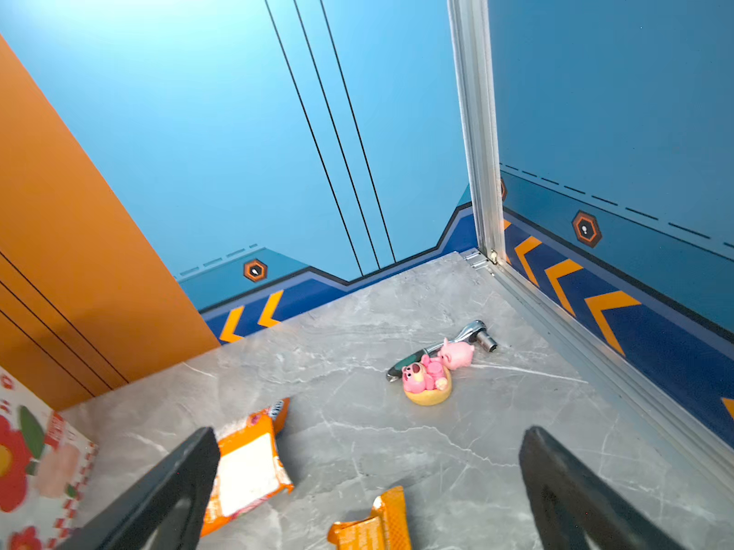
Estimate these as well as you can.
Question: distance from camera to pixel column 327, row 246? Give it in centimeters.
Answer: From the viewpoint of this photo, pixel column 327, row 246 is 59.5 cm away.

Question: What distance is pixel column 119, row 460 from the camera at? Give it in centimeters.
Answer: The camera is separated from pixel column 119, row 460 by 47.8 cm.

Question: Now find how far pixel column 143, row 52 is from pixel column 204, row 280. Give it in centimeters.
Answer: The estimated distance from pixel column 143, row 52 to pixel column 204, row 280 is 33.7 cm.

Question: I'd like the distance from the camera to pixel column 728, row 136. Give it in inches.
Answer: Pixel column 728, row 136 appears at a camera distance of 8.9 in.

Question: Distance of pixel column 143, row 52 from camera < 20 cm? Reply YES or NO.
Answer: NO

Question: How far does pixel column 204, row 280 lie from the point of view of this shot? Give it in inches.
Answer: The distance between the lens and pixel column 204, row 280 is 22.8 in.

